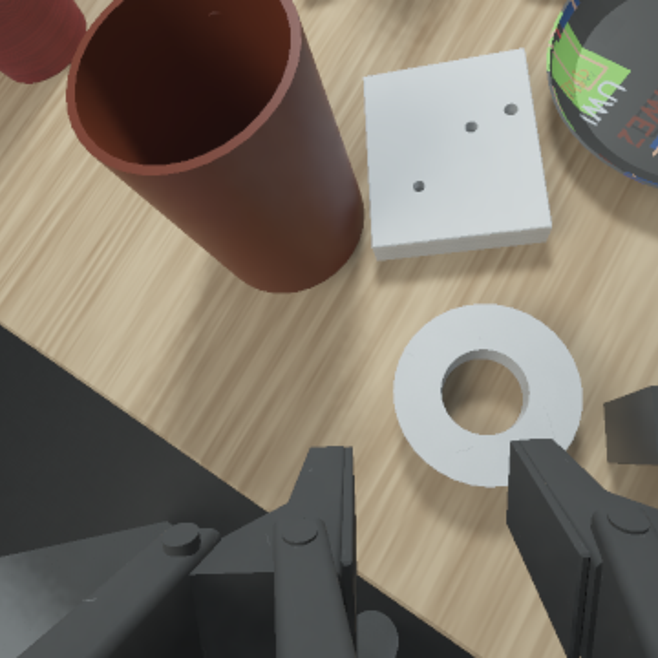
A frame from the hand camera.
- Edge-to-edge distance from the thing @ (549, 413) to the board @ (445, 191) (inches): 1.2
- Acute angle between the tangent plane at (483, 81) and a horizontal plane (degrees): 0
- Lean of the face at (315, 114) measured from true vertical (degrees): 0
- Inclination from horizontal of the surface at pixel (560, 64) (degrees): 45
